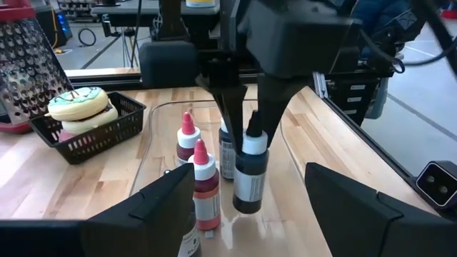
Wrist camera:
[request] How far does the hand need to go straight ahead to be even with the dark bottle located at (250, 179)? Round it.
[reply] Roughly 0.10 m ahead of the tips.
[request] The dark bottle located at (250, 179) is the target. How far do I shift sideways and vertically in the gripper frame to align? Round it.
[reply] Shift 0.01 m to the right and 0.07 m down.
